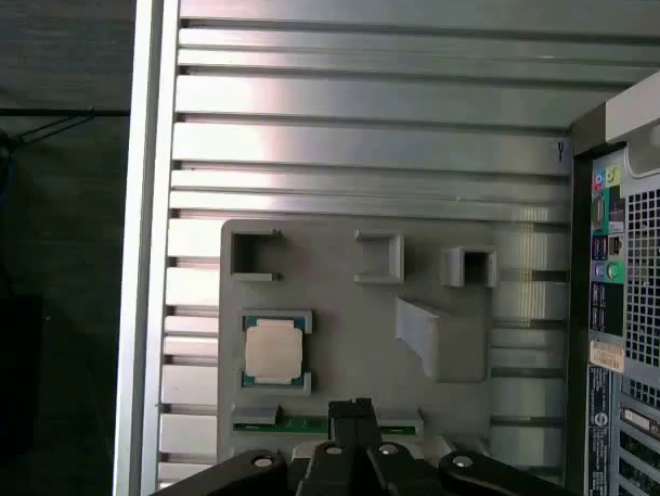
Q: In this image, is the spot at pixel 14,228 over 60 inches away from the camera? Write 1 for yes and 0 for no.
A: 0
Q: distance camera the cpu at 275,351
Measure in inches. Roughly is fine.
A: approx. 13 inches
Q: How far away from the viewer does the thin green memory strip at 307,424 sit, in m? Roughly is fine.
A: approx. 0.33 meters
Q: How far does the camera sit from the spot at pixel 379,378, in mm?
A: approx. 342 millimeters
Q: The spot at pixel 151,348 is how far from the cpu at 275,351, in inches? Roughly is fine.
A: approx. 4 inches
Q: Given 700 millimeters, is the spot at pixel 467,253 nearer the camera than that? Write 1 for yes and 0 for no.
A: 1
